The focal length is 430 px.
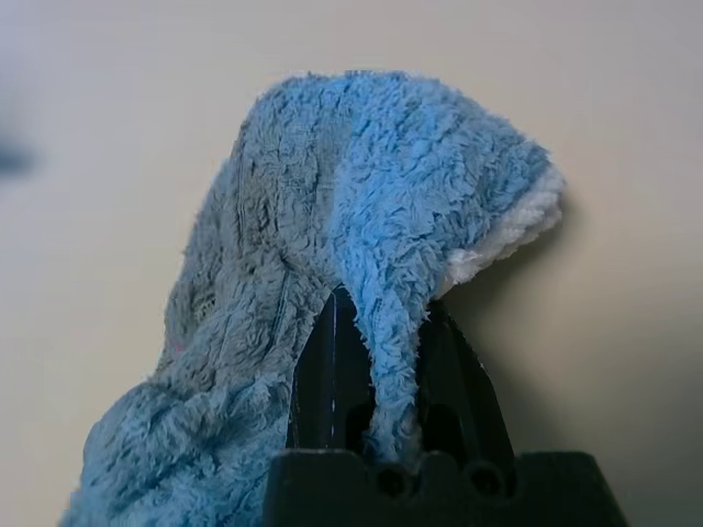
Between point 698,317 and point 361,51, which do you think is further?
point 361,51

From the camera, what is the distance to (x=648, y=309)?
117mm

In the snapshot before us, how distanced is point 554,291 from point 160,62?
9.67 inches

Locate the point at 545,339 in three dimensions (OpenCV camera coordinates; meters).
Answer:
(0.057, 0.022, 0.123)

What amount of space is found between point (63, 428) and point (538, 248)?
182 millimetres

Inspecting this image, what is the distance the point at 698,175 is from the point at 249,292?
139 mm

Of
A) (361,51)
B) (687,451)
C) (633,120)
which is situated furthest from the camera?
(361,51)

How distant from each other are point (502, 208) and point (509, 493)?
0.07 m

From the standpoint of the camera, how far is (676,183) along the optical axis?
0.422 ft

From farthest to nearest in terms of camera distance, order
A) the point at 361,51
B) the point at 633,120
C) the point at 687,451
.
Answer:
the point at 361,51
the point at 633,120
the point at 687,451

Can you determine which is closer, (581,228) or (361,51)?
(581,228)

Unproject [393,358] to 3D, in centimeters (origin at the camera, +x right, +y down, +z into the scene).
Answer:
(1.0, 1.9, 8.8)

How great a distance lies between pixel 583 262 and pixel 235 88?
17.9 centimetres

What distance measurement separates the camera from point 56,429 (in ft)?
0.53

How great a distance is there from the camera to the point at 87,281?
0.629ft

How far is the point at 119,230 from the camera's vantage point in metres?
0.20

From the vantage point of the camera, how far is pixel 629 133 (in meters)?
0.14

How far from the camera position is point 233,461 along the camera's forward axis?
106 millimetres

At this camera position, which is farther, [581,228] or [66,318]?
[66,318]

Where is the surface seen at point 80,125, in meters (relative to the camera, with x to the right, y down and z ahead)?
(-0.154, -0.081, 0.249)

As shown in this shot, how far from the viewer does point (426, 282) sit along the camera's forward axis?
0.328 feet

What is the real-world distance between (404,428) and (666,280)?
0.09 meters

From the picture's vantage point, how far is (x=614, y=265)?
0.408 ft
